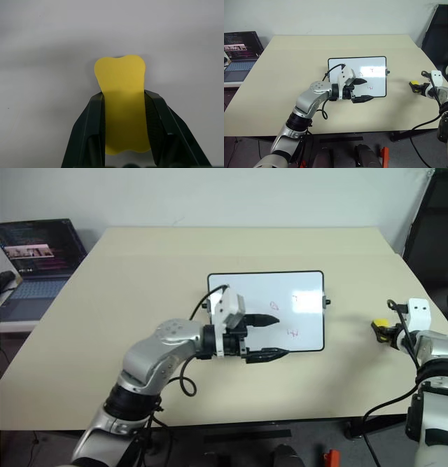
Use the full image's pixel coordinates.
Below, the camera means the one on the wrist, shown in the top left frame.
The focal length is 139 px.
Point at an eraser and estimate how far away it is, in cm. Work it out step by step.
Location: (120, 75)
Endpoints: (118, 57), (127, 150)
Size in the image = √((127 - 118)² + (150 - 57)²) = 93 px
Real size ≈ 6.1 cm
Depth = focal length × real size / size in the image = 139 × 6.1 / 93 = 9.1 cm
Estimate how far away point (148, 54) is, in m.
0.117
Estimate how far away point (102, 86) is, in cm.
9.1
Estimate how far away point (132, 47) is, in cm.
11.9
